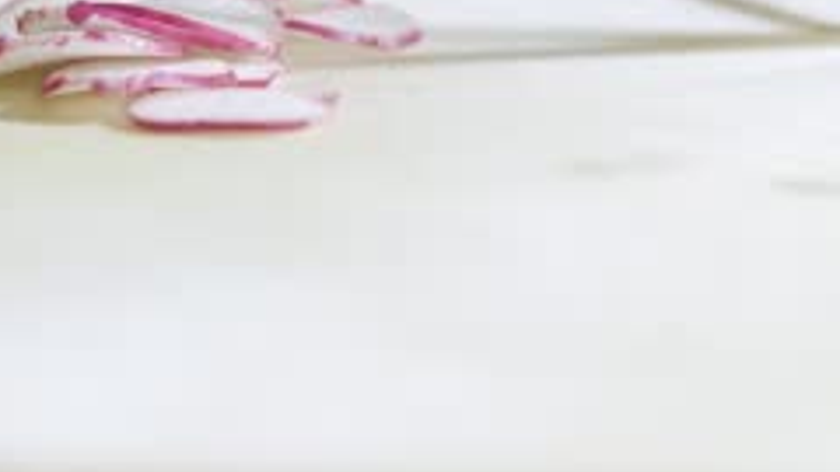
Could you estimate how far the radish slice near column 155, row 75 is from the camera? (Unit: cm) 42.6
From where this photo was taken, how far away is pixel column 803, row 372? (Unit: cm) 32.1
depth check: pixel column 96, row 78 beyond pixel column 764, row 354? Yep
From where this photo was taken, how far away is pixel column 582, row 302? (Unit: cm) 34.0
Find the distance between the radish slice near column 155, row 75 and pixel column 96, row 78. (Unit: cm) 0.8
